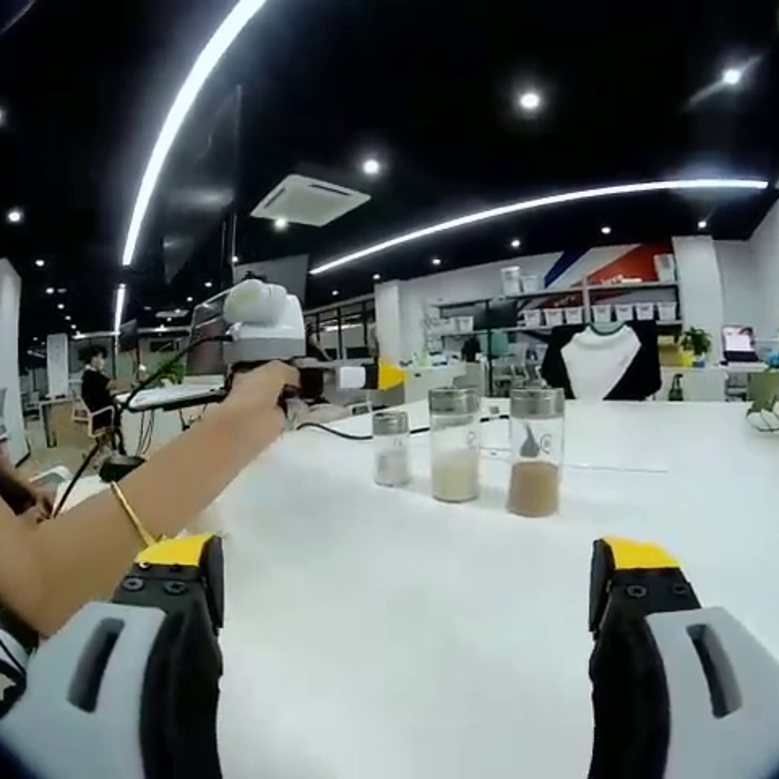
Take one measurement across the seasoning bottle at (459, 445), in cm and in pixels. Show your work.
Actual size ≈ 5.1 cm
Edges: (430, 445), (479, 445)
Size in pixels = 479 - 430 = 49 px
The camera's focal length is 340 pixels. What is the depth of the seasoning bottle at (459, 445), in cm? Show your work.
Distance = focal length * actual size / size in pixels = 340 * 5.1 / 49 = 35.4 cm
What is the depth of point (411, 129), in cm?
226.7
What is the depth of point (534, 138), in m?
2.354
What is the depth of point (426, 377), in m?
3.688
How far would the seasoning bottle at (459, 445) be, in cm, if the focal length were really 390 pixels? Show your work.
Distance = focal length * actual size / size in pixels = 390 * 5.1 / 49 = 40.6 cm
